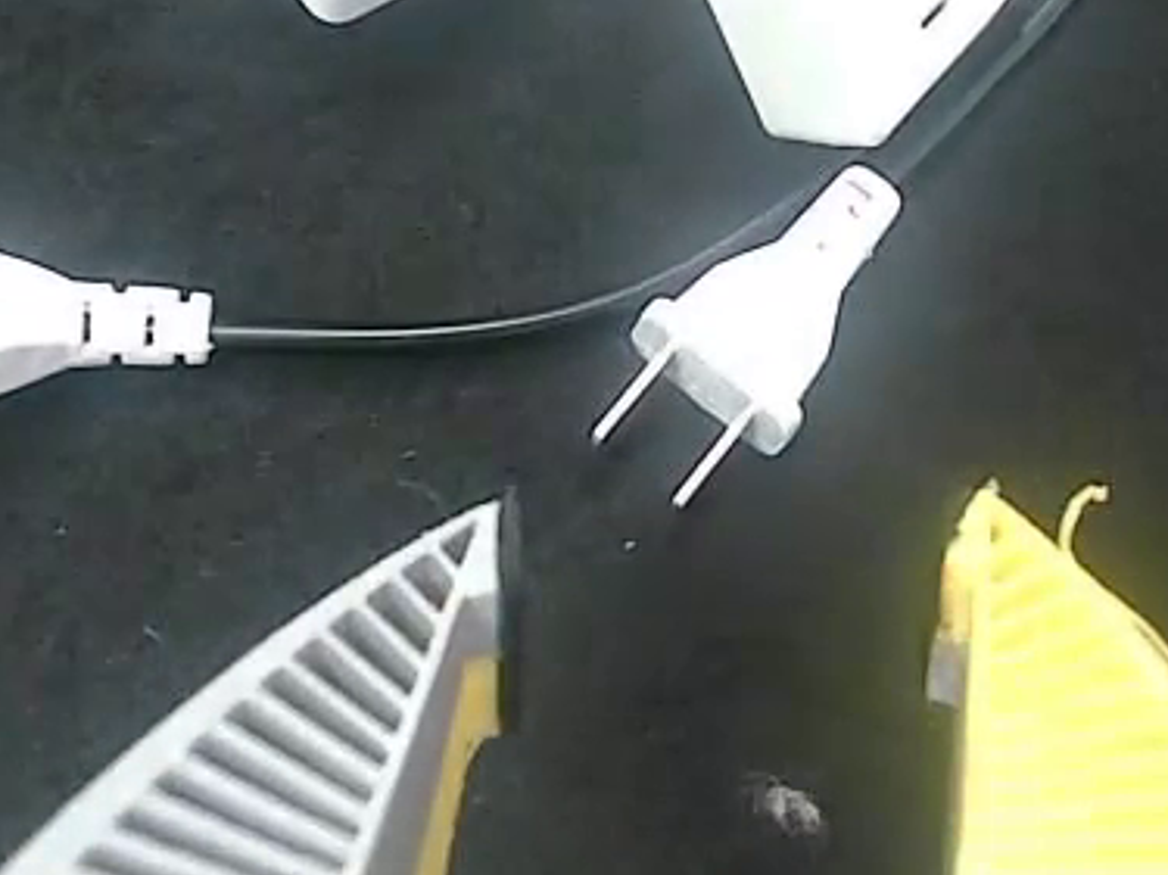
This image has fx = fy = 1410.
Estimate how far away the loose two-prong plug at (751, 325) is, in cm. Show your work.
Real span ≈ 2.1 cm
Opposite edges: (680, 293), (827, 360)
Apparent span = √((827 - 680)² + (360 - 293)²) = 162 px
Depth = focal length · real span / apparent span = 1410 · 2.1 / 162 = 18.3 cm
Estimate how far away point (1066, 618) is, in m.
0.109
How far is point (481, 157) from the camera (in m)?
0.189
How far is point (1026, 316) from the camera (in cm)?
19.7
